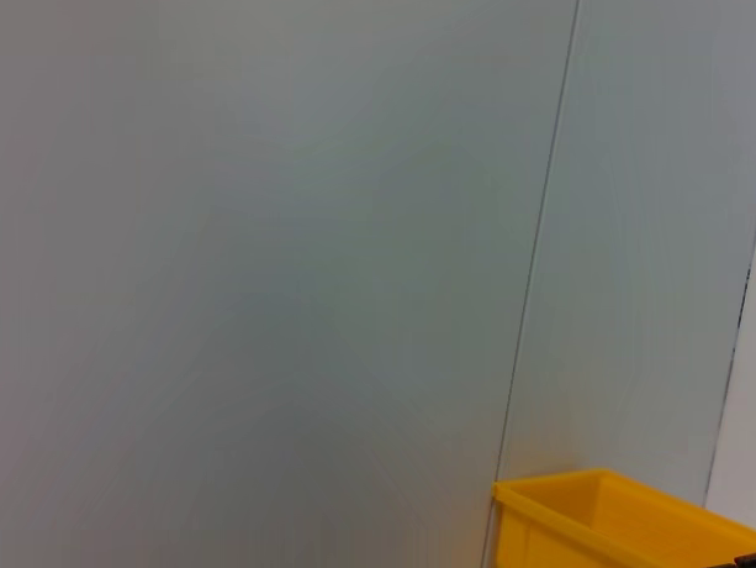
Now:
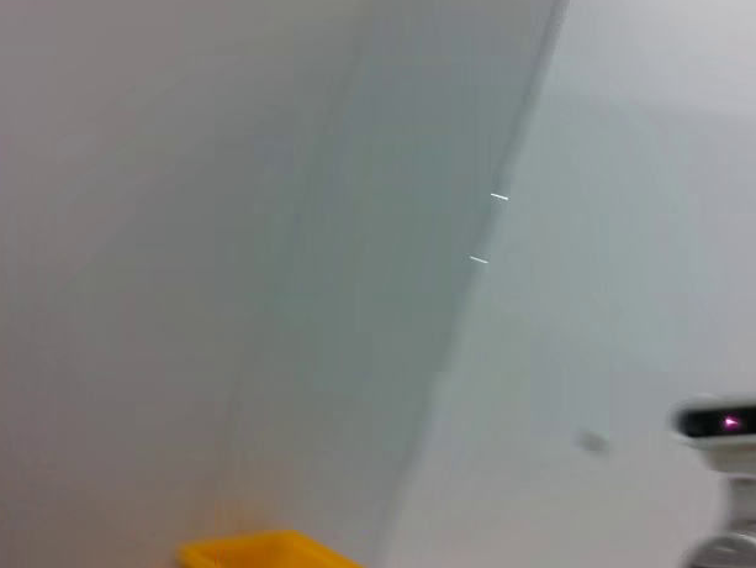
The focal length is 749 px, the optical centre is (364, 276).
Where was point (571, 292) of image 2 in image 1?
out of view
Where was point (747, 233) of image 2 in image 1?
out of view
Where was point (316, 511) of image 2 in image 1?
[585, 438]
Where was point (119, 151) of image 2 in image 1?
[344, 67]
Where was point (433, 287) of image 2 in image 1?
[693, 186]
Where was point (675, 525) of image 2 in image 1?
out of view
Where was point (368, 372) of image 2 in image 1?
[626, 287]
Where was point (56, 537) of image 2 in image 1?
[333, 459]
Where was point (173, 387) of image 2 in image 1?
[424, 309]
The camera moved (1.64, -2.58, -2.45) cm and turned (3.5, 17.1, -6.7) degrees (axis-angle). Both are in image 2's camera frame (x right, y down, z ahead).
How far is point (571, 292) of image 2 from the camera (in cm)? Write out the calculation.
Same point in image 1: out of view, so can't triangulate
Estimated depth ≈ 87.7 cm
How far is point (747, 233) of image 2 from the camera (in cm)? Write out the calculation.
Same point in image 1: out of view, so can't triangulate
Estimated depth ≈ 80.2 cm
